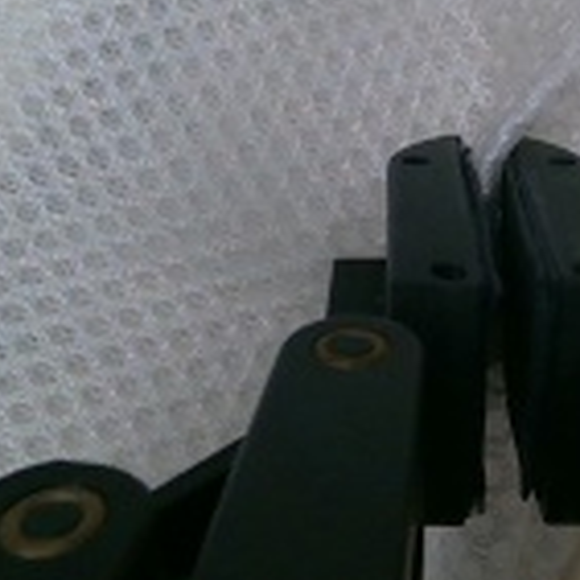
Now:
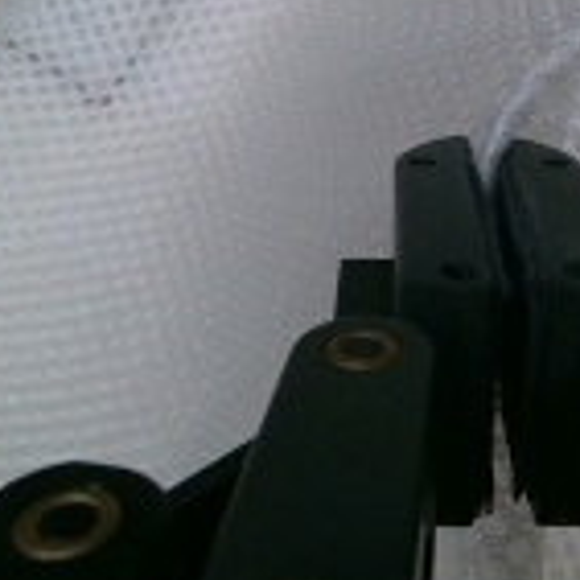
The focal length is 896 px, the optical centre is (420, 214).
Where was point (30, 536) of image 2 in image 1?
on the gripper
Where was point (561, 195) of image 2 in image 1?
on the gripper
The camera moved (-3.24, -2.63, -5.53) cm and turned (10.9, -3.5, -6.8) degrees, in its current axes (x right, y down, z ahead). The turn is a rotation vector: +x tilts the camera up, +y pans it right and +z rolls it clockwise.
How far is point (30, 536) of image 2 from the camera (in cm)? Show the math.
In image 1: it moves with the camera, so can't triangulate
Estimated depth ≈ 5.8 cm
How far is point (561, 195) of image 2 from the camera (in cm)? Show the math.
In image 1: it moves with the camera, so can't triangulate
Estimated depth ≈ 9.5 cm
